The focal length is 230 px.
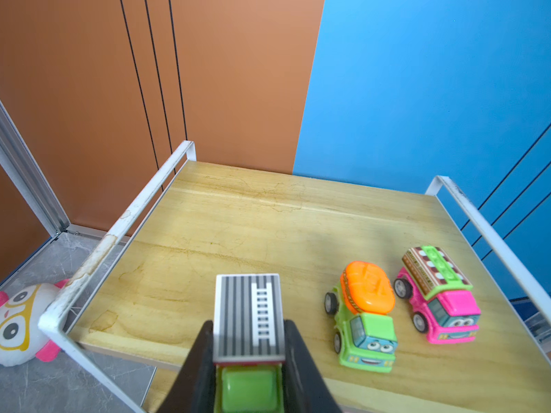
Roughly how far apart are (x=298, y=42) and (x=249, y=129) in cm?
13.7

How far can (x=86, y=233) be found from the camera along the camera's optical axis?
0.580 meters

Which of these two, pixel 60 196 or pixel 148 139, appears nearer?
pixel 148 139

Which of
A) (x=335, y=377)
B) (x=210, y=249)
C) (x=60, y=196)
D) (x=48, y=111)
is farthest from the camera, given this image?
(x=60, y=196)

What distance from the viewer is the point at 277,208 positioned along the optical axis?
23.4 cm

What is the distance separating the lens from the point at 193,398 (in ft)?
0.193

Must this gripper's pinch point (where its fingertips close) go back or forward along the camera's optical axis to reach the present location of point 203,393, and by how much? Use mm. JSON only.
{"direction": "back", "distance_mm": 29}

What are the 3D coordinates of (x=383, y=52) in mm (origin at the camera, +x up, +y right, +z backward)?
(185, 137, -312)

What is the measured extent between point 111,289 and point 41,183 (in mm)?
604

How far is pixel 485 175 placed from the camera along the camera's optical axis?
0.406 m

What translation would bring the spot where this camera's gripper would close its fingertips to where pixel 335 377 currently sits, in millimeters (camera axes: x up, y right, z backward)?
(-41, 43, -41)

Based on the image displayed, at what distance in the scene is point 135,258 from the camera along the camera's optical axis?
0.554 feet

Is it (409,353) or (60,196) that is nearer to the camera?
(409,353)

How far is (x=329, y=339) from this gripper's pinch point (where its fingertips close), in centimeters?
7.6

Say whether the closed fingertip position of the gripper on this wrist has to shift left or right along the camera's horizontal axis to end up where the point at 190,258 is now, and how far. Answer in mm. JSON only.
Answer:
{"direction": "left", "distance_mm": 57}

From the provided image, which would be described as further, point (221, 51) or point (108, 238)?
point (221, 51)

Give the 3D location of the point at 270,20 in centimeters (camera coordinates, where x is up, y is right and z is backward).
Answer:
(22.7, -0.9, -29.8)

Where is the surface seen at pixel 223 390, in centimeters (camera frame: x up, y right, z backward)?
(-5.8, -1.8, -7.8)

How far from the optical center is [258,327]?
8.4 cm

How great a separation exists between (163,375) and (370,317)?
256 millimetres

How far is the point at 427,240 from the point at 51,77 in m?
0.605

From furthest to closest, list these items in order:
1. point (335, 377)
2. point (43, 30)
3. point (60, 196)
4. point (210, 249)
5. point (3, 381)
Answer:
point (60, 196) > point (3, 381) > point (43, 30) > point (210, 249) > point (335, 377)

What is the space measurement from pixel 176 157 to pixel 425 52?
1.075 ft

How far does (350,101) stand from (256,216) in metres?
0.238

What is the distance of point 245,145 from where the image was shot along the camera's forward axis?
0.411 meters

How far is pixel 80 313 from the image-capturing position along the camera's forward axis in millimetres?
134

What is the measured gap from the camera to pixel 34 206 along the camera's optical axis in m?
0.522
